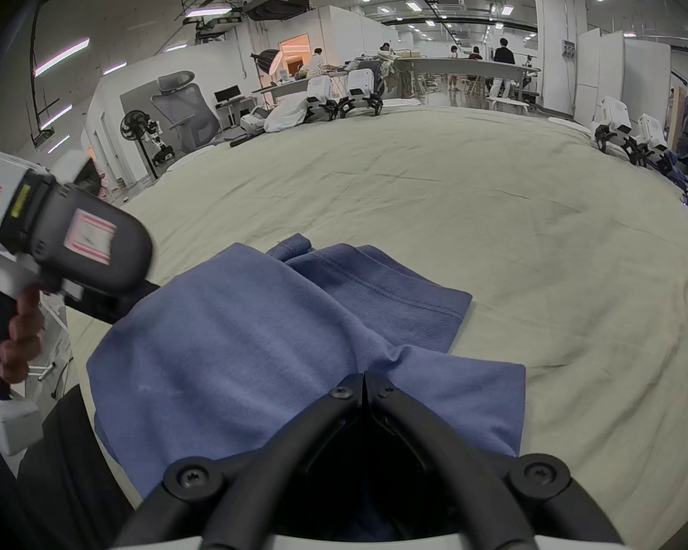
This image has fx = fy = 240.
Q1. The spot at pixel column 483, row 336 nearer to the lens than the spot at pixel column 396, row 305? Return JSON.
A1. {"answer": true}

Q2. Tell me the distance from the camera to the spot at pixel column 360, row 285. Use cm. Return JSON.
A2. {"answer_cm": 16.6}

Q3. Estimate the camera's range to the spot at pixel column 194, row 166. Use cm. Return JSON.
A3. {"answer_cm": 67.0}

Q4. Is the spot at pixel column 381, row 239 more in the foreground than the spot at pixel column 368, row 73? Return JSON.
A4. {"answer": true}

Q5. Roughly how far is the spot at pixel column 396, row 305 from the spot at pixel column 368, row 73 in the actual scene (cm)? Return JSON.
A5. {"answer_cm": 89.9}

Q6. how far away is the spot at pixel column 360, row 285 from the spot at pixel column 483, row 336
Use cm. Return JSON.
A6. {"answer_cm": 8.6}

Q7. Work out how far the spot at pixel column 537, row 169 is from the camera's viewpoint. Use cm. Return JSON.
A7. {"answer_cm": 26.4}

